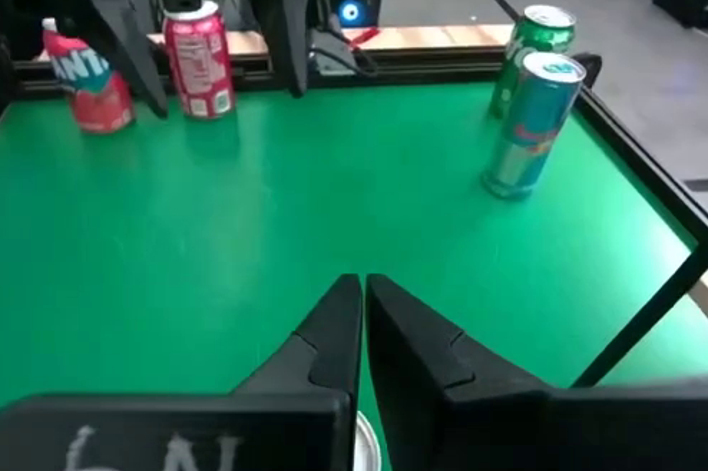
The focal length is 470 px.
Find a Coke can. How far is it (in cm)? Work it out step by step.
Position in the image: (194, 29)
Endpoints: (170, 68), (228, 55)
Span in pixels = √((228 - 170)² + (68 - 55)²) = 59 px
True span ≈ 6.4 cm
Distance from the camera = focal length · true span / span in pixels = 470 · 6.4 / 59 = 51.0 cm
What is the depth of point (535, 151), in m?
0.431
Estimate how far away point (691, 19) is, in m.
2.742
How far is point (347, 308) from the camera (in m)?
0.084
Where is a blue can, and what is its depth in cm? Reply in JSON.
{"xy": [548, 90], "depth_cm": 39.0}
